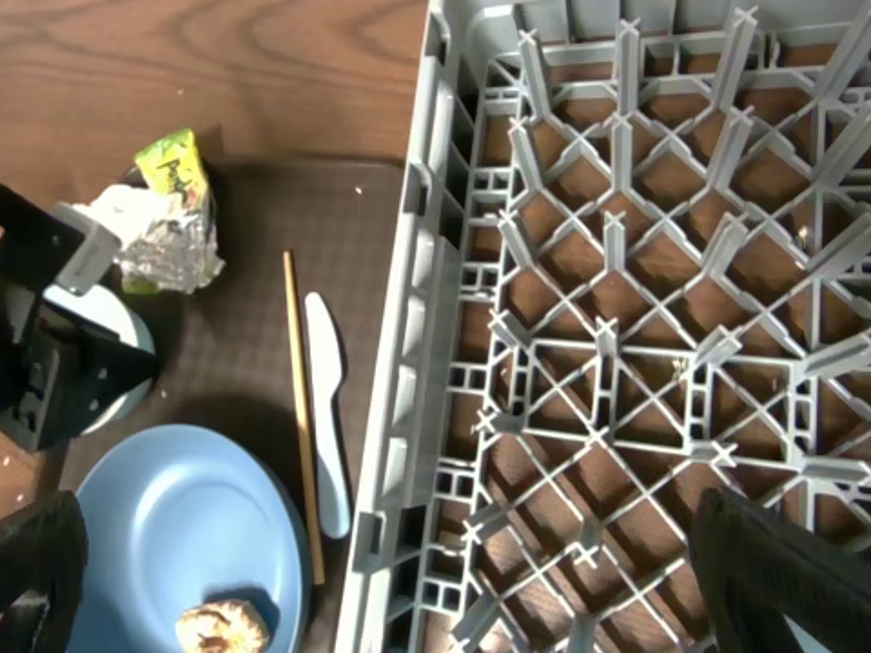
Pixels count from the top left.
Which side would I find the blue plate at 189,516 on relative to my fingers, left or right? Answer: left
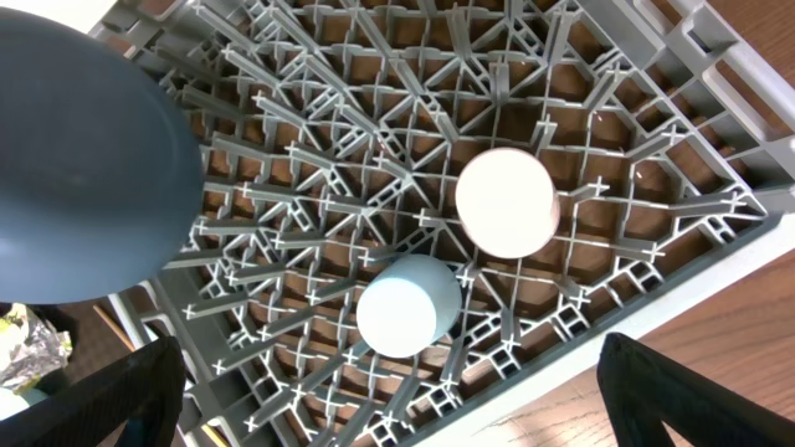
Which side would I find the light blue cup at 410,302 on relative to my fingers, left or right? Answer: right
